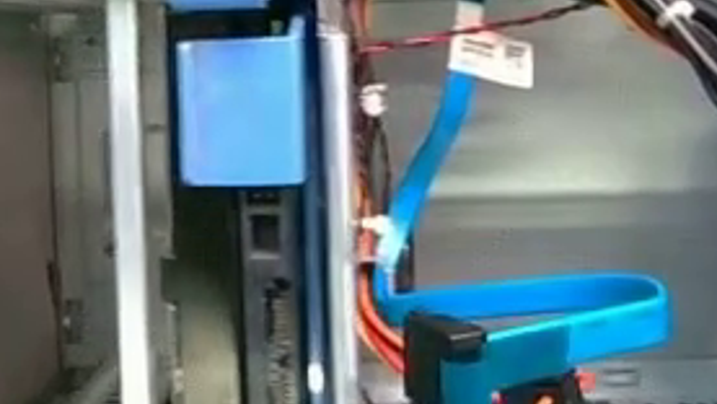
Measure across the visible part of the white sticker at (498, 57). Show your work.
Real span ≈ 2.4 cm
Endpoints: (450, 46), (531, 66)
Apparent span = √((531 − 450)² + (66 − 46)²) = 83 px
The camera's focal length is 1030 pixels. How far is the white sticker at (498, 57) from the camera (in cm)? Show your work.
Depth = focal length × real span / apparent span = 1030 × 2.4 / 83 = 29.8 cm
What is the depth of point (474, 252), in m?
0.336
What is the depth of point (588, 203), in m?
0.333
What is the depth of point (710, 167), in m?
0.330
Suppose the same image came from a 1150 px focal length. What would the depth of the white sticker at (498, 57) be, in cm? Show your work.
Depth = focal length × real span / apparent span = 1150 × 2.4 / 83 = 33.3 cm
